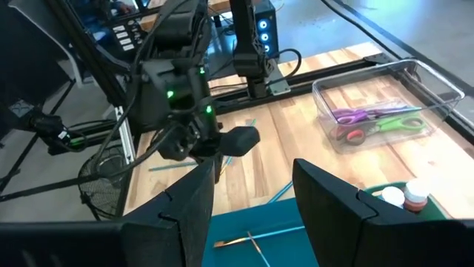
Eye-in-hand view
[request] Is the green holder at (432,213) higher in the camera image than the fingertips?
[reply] no
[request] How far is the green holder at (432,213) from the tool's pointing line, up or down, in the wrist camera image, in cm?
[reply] 18.2 cm down
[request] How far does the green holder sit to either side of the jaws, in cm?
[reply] 28.0 cm right
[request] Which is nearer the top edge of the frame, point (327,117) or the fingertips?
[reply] point (327,117)
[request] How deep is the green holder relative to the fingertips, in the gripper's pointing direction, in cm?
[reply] 19.2 cm
